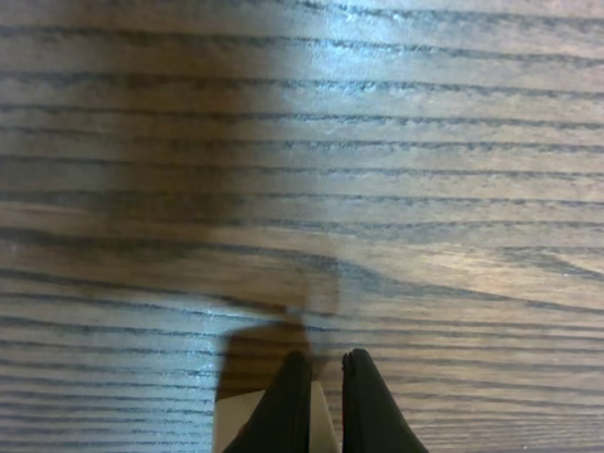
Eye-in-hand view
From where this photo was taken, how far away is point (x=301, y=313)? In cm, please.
10.7

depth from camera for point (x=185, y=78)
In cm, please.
8.5

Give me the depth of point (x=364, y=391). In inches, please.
2.8

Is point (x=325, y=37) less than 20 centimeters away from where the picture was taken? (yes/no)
Yes

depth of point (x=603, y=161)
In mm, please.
105

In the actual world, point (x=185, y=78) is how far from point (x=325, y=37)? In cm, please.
3.0

